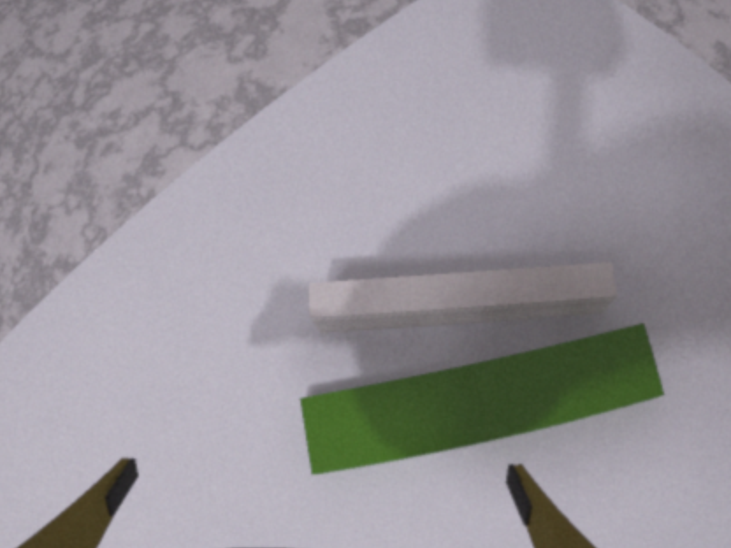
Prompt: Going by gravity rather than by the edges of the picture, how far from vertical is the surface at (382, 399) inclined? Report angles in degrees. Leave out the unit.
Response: 90

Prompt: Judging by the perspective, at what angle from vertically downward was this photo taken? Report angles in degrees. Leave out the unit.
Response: 22

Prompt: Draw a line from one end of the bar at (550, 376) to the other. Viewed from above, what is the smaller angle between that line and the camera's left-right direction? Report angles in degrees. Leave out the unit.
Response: 10

